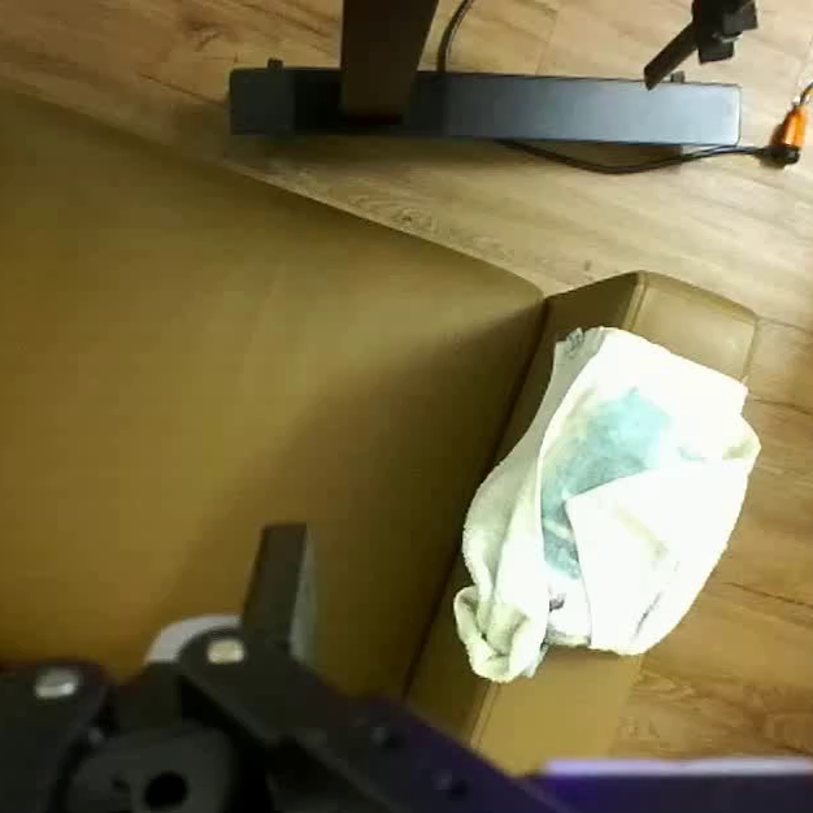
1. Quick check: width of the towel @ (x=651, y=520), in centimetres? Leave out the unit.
17.1
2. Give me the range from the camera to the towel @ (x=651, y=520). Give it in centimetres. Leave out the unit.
64.8
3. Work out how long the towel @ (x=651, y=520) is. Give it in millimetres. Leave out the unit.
257
